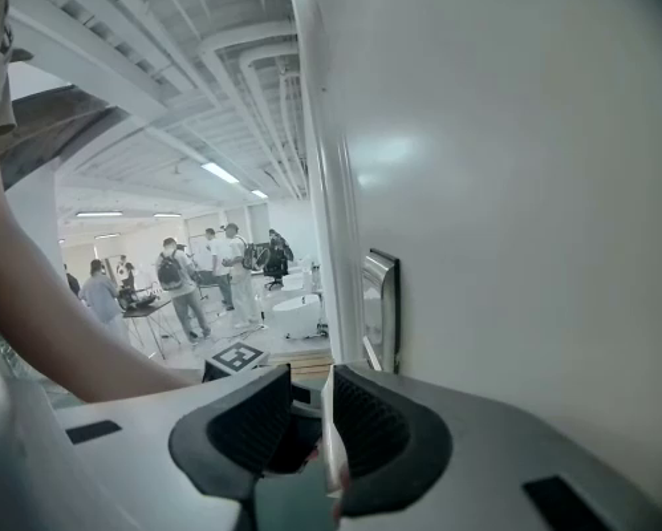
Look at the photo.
Find the distance between the spot at pixel <305, 280> and the camera. Answer: About 368.1 centimeters from the camera.
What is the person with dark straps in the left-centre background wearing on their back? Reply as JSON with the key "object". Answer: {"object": "backpack"}
Does the lock plate at <381, 311> sit beyond the 8.5 centimeters mark from the camera? Answer: Yes.
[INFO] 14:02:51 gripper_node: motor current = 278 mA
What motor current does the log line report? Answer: 278 mA
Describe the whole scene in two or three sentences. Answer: A gripper with dark ridged jaws fills the bottom of the view, and a bare arm reaches in from the left. A smooth white surface with a shiny metal fitting takes up the right side. Beyond it is a bright white room with exposed ceiling pipes, strip lights, and several people standing near tables and equipment.
how far away is the spot at pixel <373, 190> from the camera in this shot Answer: That's 17.5 centimeters.
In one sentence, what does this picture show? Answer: A gripper with two black jaws is held close to a large white surface with a metal fitting, with people standing in a bright room behind.
